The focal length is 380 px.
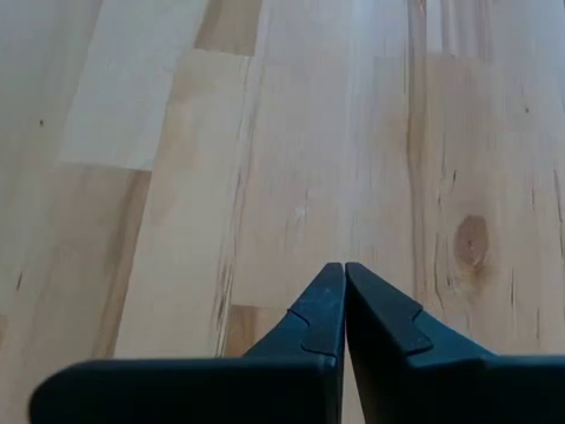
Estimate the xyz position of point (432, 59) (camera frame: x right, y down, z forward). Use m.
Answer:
(0.083, -0.085, 0.206)

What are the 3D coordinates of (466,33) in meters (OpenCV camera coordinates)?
(0.106, -0.103, 0.211)

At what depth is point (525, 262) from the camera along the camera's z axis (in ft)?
0.578

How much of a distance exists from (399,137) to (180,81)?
11.4 cm

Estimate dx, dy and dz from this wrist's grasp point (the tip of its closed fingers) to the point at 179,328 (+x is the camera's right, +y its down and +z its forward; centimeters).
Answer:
(-6.2, 3.0, 5.6)

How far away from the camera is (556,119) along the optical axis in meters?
0.198

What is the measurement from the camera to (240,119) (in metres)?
0.191

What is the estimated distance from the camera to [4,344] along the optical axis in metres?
0.161

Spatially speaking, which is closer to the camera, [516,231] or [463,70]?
[516,231]

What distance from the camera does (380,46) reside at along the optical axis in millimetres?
206

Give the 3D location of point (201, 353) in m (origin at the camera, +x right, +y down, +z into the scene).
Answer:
(-0.033, 0.059, 0.162)

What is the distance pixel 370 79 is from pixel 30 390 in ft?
0.678

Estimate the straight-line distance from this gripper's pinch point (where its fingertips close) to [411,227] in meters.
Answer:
0.084

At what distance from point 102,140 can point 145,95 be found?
1.17 inches

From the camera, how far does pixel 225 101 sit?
7.63 inches

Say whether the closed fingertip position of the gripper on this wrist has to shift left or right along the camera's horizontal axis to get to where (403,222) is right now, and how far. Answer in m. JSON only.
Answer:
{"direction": "right", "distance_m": 0.039}

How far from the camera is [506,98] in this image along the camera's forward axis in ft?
0.658

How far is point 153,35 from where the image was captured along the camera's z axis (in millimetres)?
203

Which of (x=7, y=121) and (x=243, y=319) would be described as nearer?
(x=243, y=319)

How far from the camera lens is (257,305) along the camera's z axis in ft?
0.550

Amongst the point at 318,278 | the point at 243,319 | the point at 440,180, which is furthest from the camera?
the point at 440,180

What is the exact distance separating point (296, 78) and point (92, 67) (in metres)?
0.101

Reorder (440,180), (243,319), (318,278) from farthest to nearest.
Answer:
(440,180), (243,319), (318,278)

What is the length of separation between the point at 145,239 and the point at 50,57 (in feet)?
0.349

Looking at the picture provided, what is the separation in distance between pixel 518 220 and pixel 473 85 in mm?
78

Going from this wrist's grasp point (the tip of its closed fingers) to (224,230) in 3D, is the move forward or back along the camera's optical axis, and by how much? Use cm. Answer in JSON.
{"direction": "forward", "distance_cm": 6.8}
